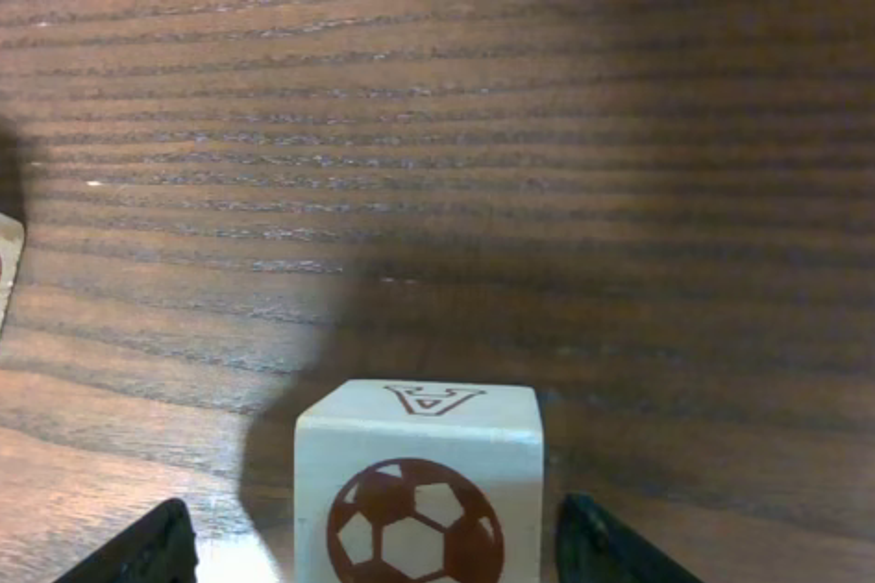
fingertips → the white block at column 419, row 452 = 32mm
